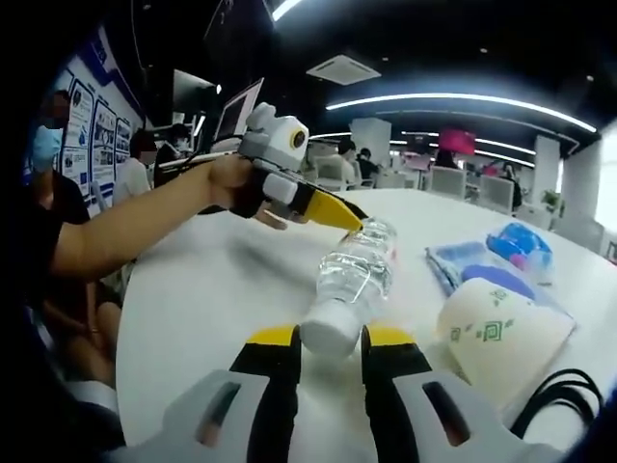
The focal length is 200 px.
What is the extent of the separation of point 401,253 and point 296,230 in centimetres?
17.6

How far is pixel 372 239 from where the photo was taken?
16.7 centimetres

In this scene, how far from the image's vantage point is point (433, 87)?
2.67 m

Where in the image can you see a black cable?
(558, 399)

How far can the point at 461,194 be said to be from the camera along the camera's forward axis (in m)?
1.97

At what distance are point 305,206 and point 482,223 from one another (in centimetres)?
59.3

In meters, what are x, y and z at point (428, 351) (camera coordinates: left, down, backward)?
(-0.073, 0.086, -0.120)

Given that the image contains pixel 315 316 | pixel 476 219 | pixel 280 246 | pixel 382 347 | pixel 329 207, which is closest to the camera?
pixel 382 347

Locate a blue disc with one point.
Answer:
(483, 275)

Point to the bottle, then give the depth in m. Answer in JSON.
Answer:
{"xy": [352, 275], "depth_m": 0.131}

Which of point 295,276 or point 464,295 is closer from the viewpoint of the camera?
point 464,295

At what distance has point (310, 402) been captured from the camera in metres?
0.09

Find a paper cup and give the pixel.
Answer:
(492,338)

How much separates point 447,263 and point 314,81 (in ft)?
14.18

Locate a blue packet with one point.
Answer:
[520, 247]

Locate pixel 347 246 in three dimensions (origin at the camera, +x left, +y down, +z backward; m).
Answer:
(-0.015, 0.009, -0.159)

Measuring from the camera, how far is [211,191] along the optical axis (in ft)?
0.73

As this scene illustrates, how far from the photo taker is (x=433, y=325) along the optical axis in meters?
0.14

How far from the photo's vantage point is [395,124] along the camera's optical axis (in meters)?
4.54

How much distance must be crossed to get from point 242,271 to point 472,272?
26.8 cm

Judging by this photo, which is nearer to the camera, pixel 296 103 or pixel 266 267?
pixel 266 267

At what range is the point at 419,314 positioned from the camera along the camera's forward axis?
0.521 ft
